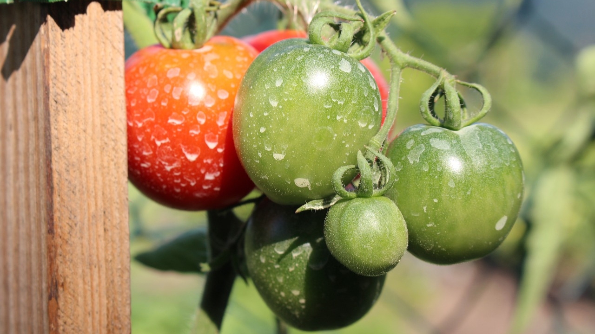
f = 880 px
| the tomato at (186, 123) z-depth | 333 millimetres |
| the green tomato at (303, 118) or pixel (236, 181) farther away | Pixel (236, 181) |
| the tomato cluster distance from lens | 298 millimetres |
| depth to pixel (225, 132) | 335 millimetres |
